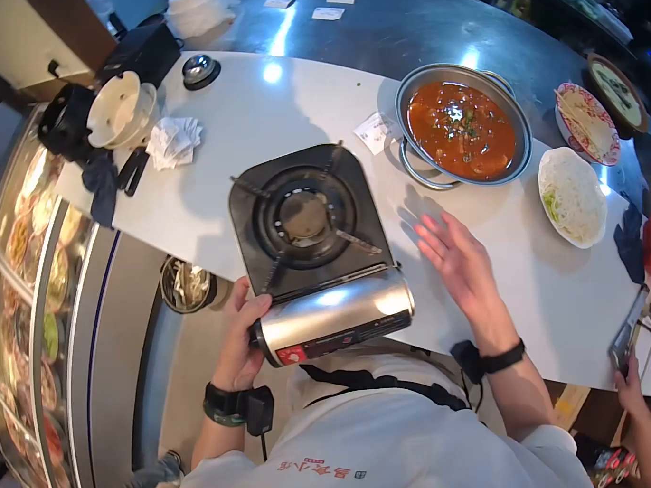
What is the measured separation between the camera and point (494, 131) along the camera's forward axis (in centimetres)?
43.8

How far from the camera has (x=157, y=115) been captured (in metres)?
0.498

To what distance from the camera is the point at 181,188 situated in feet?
1.654

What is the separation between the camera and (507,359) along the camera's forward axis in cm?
29.9

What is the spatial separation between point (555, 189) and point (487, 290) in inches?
10.72

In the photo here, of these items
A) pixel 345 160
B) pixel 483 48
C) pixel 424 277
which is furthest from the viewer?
pixel 483 48

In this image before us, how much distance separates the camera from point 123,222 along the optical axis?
50.6 cm

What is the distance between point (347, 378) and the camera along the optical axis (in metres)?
0.395

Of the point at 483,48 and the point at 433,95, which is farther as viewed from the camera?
the point at 483,48

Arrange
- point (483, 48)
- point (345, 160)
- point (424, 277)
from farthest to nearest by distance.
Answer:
point (483, 48) > point (424, 277) > point (345, 160)

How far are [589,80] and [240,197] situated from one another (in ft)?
3.269

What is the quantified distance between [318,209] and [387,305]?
0.133 meters

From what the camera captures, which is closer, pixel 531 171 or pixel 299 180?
pixel 299 180

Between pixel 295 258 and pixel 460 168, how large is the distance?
0.305m

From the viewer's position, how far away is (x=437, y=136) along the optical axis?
0.444m

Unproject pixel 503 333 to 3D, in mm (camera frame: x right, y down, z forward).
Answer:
(225, 113, 308)

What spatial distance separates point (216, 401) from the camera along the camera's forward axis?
313 mm

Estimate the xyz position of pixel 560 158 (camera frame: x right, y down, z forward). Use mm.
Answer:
(449, -174, 410)

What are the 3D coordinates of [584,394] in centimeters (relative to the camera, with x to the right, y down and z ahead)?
(110.5, 64.6, 74.8)

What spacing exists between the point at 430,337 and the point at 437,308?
4.9cm

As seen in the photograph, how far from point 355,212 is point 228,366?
23.8 cm

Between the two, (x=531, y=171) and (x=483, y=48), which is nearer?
(x=531, y=171)

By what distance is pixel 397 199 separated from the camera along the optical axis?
18.38 inches
